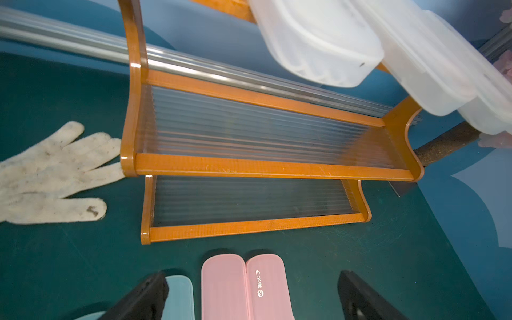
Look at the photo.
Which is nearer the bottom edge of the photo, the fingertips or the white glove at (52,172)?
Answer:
the fingertips
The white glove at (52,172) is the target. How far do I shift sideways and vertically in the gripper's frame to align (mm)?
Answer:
308 mm left and 34 mm down
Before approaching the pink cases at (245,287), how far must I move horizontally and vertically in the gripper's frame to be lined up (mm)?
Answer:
12 mm left and 201 mm down
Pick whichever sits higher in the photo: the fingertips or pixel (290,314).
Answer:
the fingertips
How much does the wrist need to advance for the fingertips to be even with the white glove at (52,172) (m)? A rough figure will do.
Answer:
0.18 m
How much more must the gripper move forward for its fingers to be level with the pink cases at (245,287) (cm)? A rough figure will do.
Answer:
12 cm
